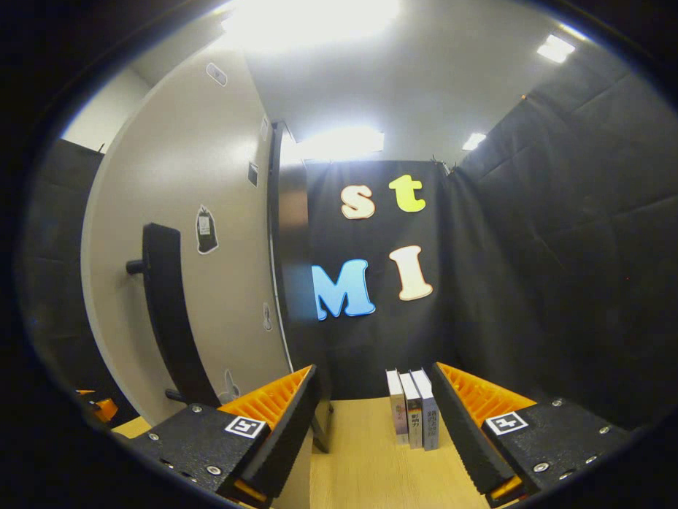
Estimate the camera's range to the surface at (355, 240).

Approximately 1.175 m.

Depth reading at the surface at (467, 176)?

I'd say 1.056 m.

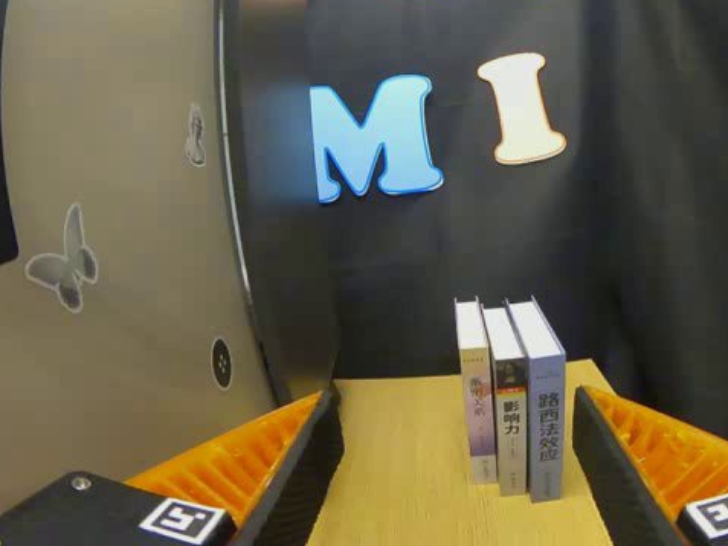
Estimate the camera's range to the surface at (446, 395).

Approximately 0.772 m.

Depth reading at the surface at (153, 426)?

I'd say 0.261 m.

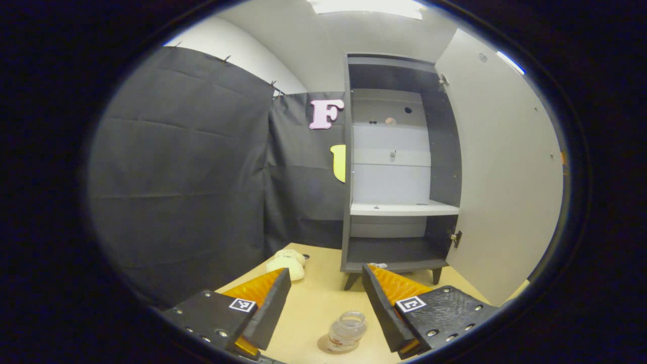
Estimate the camera's range to the surface at (285, 148).

Approximately 1.369 m.

Depth reading at the surface at (345, 227)?

I'd say 0.470 m.

